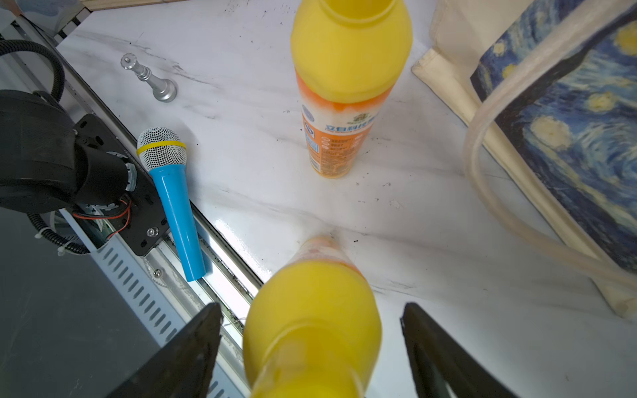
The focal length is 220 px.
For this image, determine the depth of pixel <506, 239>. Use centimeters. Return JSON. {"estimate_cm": 26.8}
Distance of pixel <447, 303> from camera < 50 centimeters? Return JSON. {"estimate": true}
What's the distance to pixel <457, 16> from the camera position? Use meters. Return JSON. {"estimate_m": 0.202}
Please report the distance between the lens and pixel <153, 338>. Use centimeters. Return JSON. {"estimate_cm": 27.3}
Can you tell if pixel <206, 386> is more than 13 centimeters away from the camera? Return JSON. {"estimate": false}
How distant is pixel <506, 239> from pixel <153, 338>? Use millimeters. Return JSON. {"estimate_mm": 443}
